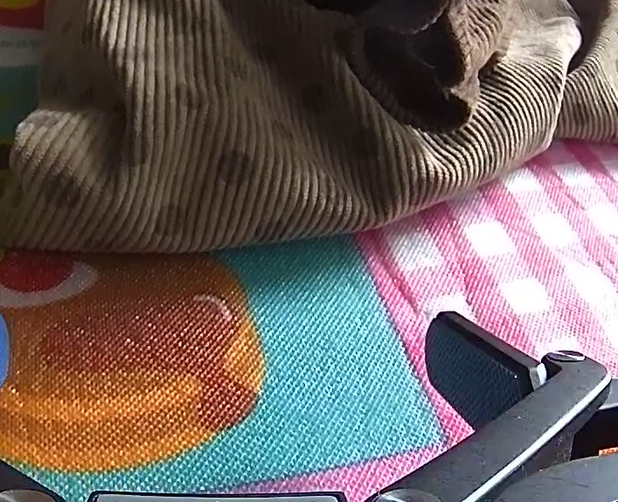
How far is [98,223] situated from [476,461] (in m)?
0.127

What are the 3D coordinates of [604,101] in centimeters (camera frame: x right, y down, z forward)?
(13.7, -6.3, 27.4)

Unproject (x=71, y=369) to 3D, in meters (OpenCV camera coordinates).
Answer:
(-0.063, 0.033, 0.167)

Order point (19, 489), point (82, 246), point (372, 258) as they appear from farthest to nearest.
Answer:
point (372, 258) > point (82, 246) > point (19, 489)

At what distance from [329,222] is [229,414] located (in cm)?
6.6

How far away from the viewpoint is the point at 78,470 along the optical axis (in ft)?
0.486

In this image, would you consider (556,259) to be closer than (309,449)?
No

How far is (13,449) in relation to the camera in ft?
0.487

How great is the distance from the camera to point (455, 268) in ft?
0.721

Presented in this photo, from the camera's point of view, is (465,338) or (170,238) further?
(170,238)

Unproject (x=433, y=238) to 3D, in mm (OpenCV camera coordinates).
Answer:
(44, -4, 229)

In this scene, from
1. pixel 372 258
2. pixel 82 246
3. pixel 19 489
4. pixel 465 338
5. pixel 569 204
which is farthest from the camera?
pixel 569 204

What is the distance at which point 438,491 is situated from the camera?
2.85 inches

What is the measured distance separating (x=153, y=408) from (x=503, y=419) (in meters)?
0.103

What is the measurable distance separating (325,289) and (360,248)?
23mm

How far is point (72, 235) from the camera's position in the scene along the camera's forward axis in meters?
0.176

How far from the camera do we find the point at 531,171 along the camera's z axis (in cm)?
26.4

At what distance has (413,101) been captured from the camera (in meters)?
0.208

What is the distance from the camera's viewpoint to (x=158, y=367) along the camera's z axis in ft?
0.568

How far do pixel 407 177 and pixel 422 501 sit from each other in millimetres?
144

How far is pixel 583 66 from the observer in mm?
278

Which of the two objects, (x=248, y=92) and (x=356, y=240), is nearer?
(x=248, y=92)

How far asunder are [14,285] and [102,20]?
9.0cm
